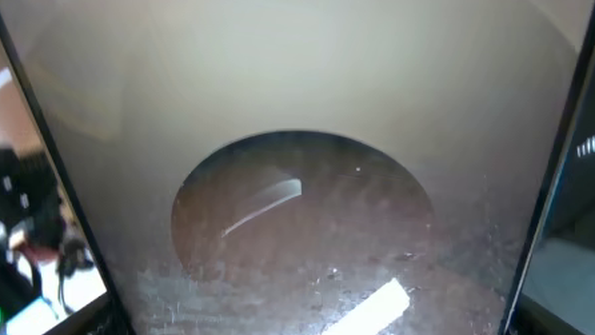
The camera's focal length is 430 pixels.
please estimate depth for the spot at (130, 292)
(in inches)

Looks like 3 in.

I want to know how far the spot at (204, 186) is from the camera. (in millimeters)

The spot at (204, 186) sits about 74 mm away.

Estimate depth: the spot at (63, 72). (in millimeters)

I'd say 65 mm.

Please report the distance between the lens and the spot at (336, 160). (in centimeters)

7 cm from the camera.

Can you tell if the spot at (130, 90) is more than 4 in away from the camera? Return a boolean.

False

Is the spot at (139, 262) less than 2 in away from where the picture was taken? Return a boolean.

False

